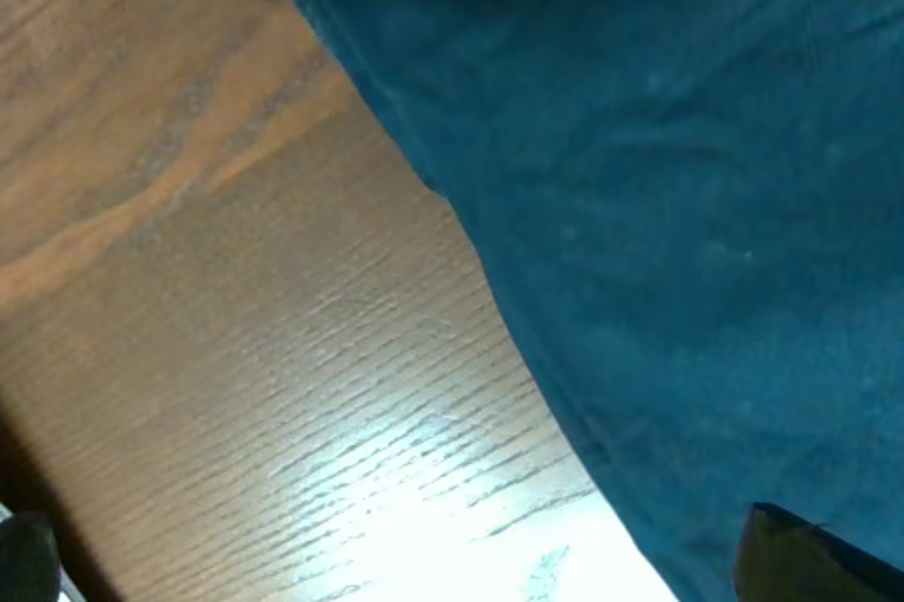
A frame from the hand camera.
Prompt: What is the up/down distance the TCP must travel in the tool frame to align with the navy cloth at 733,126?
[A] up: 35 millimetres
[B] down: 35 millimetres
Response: A

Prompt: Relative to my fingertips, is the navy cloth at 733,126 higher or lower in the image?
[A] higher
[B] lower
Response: A

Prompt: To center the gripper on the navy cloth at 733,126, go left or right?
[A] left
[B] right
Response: B

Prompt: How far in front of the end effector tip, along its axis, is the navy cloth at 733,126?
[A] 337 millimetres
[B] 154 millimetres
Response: B

